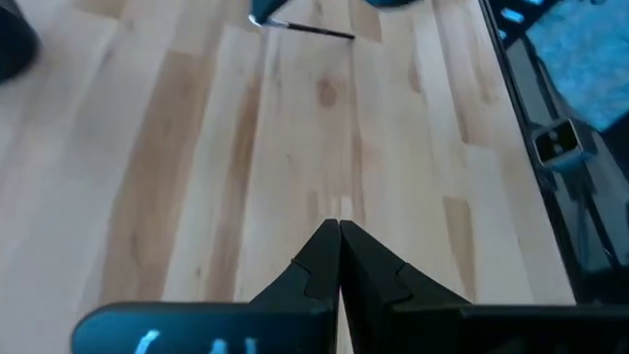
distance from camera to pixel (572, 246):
0.332 meters
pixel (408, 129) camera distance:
0.337 meters
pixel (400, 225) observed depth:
0.283 meters
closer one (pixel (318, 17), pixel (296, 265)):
Pixel (296, 265)
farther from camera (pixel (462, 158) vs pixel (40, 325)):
Pixel (462, 158)
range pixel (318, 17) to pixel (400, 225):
0.250 meters
